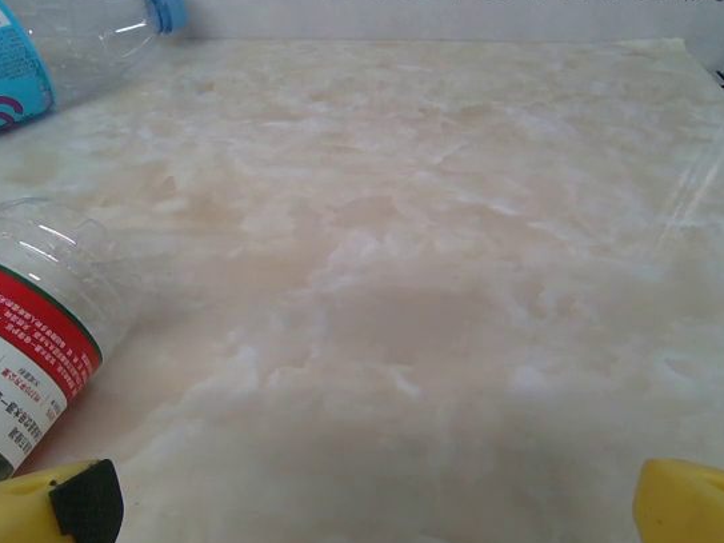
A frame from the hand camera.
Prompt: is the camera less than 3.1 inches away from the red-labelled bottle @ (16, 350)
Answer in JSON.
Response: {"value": false}

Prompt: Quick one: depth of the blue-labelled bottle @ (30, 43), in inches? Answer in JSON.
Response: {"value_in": 12.1}

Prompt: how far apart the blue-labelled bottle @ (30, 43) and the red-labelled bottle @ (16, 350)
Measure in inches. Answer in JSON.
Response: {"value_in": 9.3}

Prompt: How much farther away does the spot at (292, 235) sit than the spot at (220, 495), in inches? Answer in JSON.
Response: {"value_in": 3.6}

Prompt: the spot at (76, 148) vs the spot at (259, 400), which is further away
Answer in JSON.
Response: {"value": "spot at (76, 148)"}

